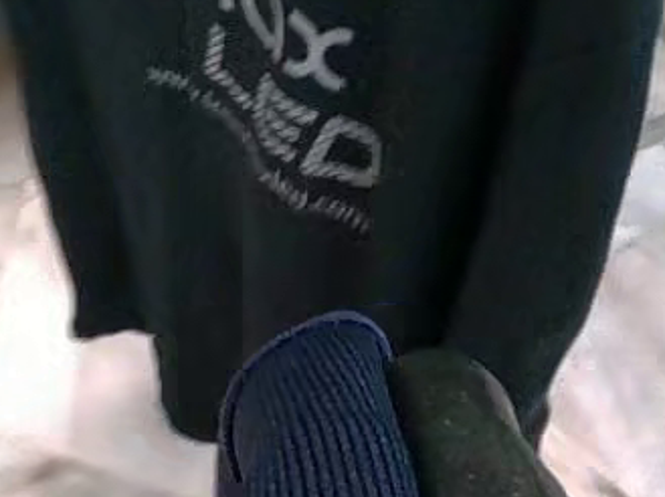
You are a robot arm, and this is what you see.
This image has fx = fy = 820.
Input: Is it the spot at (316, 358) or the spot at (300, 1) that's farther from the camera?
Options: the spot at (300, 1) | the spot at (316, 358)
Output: the spot at (300, 1)
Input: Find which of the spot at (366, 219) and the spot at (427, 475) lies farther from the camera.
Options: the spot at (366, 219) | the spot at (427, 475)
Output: the spot at (366, 219)
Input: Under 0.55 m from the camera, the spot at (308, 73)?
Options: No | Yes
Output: Yes
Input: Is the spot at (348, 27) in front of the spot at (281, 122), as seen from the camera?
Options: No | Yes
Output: Yes
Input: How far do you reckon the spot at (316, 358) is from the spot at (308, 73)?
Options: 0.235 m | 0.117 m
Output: 0.235 m
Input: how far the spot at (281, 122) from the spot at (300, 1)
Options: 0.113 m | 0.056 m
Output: 0.056 m
